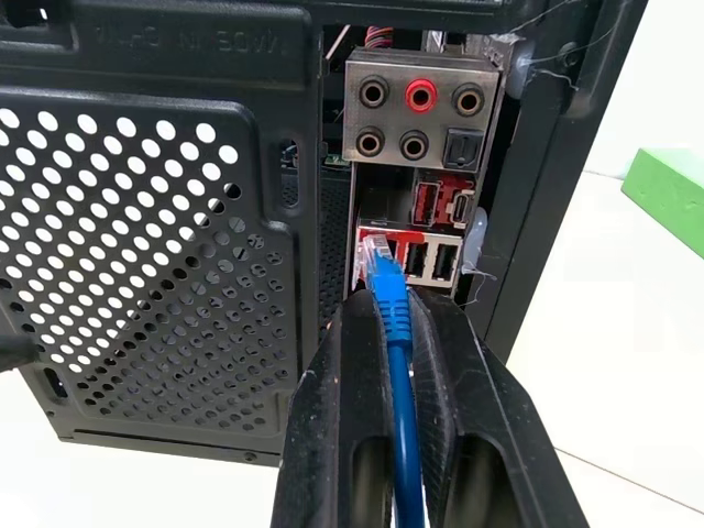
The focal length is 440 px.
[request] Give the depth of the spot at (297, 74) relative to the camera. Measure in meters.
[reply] 0.103
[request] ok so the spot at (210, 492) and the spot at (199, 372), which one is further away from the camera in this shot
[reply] spot at (210, 492)
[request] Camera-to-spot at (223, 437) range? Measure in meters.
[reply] 0.196
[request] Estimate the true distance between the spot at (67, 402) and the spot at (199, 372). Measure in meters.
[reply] 0.069
